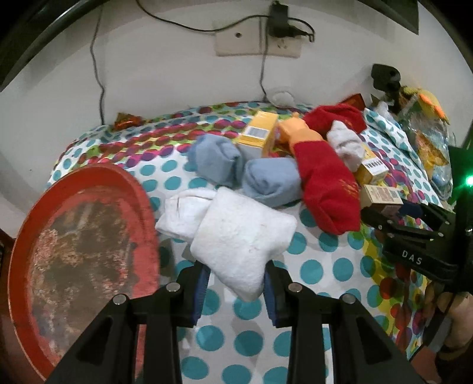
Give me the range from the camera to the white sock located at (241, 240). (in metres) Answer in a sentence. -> The white sock located at (241, 240) sits 0.090 metres from the camera.
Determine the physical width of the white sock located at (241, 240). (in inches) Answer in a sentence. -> Measured across, the white sock located at (241, 240) comes to 1.6 inches.
